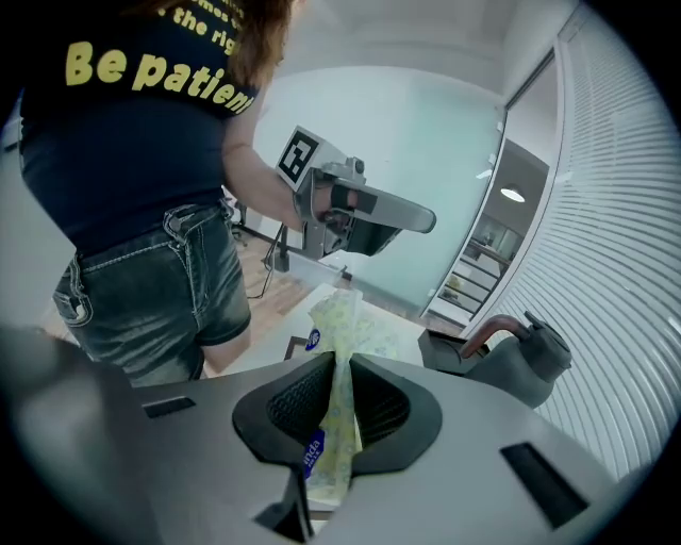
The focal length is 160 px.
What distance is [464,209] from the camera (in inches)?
46.59

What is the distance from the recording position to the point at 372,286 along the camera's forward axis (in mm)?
1870

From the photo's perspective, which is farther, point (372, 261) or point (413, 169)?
point (372, 261)

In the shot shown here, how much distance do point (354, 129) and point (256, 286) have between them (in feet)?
6.053

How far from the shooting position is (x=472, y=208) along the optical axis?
3.757ft

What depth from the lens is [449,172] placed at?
1.123 metres

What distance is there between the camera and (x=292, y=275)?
1.749 m

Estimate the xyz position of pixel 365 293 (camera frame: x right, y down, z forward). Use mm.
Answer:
(284, 255, 1942)

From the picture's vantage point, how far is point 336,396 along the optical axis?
90 millimetres

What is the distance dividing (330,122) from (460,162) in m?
1.339

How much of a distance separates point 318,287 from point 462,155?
1.614 meters

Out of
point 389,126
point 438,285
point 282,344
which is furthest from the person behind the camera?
point 438,285

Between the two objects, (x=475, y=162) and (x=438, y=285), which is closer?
(x=475, y=162)

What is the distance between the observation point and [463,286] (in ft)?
6.298

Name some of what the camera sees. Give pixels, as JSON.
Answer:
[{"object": "dark kettle", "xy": [512, 358]}, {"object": "packet", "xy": [346, 326]}]

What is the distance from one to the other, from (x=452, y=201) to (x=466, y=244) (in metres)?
0.418

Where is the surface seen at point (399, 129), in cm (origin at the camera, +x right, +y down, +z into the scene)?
(52.5, -131.4, 114.1)

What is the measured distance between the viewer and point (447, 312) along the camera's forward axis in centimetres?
195.8
